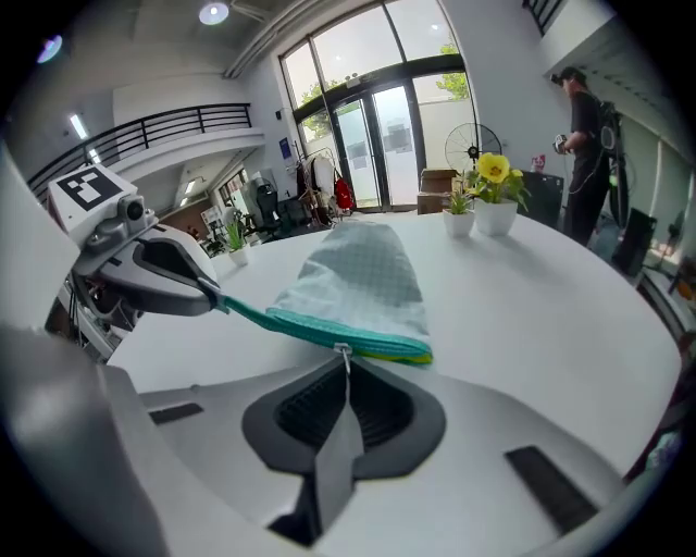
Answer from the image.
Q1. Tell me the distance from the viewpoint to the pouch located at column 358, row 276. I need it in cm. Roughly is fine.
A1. approx. 18 cm

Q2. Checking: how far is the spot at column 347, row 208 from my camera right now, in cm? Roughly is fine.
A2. approx. 318 cm

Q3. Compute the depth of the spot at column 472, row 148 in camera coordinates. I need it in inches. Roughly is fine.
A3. approx. 61 in

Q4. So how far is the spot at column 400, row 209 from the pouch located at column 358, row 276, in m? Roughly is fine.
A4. approx. 3.27 m

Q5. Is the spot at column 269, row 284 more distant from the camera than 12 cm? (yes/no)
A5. yes

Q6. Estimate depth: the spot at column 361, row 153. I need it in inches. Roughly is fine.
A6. approx. 108 in

